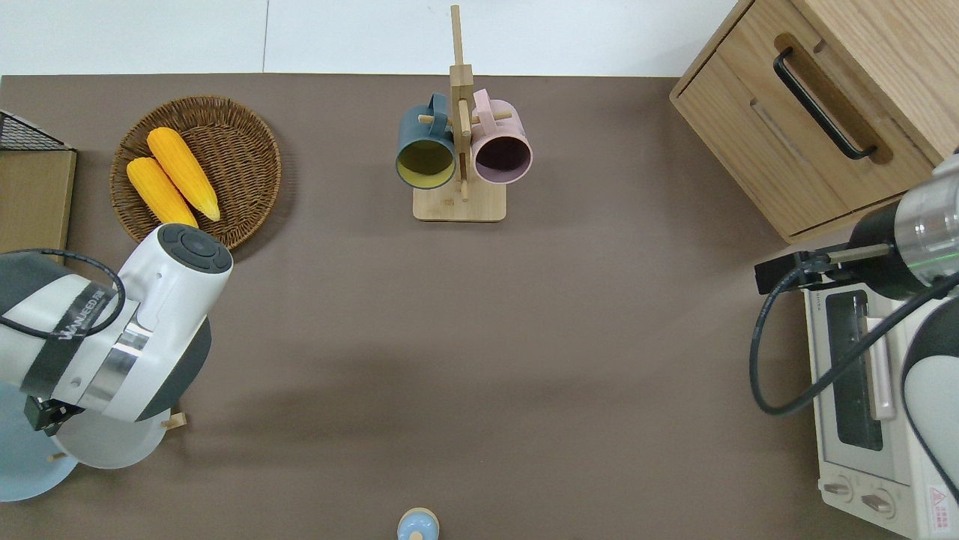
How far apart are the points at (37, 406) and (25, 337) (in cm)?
22.5
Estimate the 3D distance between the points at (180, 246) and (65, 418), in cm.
30.8
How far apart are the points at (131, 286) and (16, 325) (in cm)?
9.9
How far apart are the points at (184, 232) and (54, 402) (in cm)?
26.7
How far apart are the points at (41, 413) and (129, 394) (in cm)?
22.2
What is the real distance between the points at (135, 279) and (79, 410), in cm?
23.9
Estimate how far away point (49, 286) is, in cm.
40.2
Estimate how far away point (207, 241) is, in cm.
50.1
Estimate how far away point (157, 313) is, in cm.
44.2
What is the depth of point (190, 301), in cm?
46.4
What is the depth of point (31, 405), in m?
0.552
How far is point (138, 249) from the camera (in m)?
0.474
